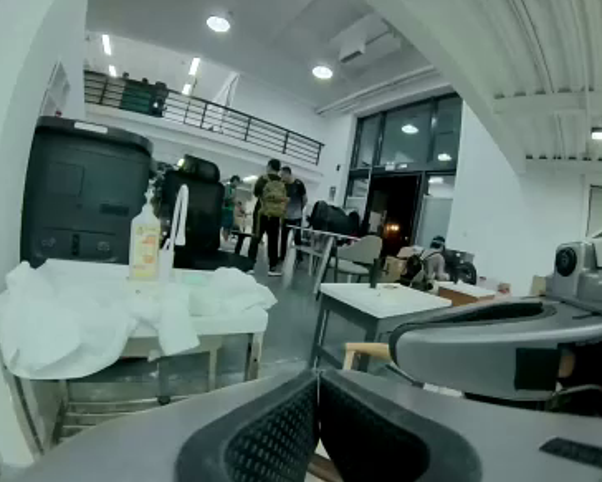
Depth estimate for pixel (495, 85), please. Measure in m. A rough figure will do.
1.95 m or so.
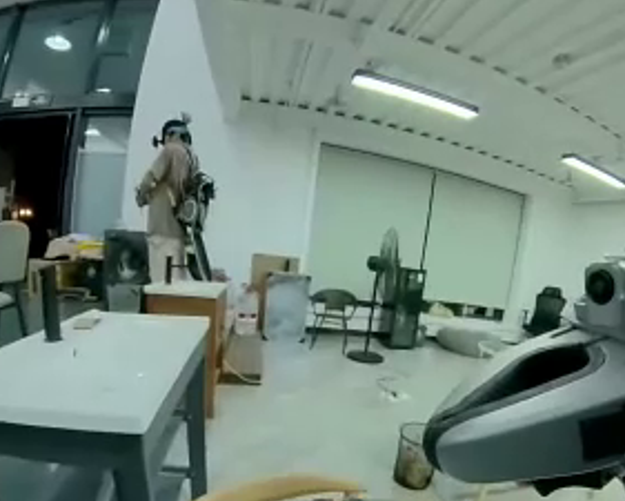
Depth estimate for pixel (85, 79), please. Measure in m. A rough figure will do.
4.17 m or so.
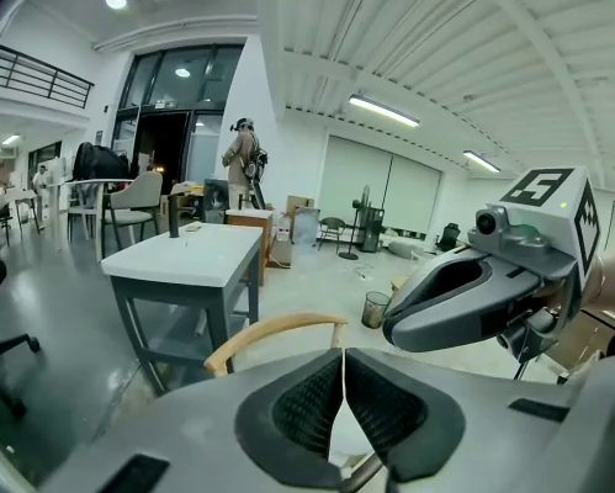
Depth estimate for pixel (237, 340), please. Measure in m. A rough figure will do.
0.38 m or so.
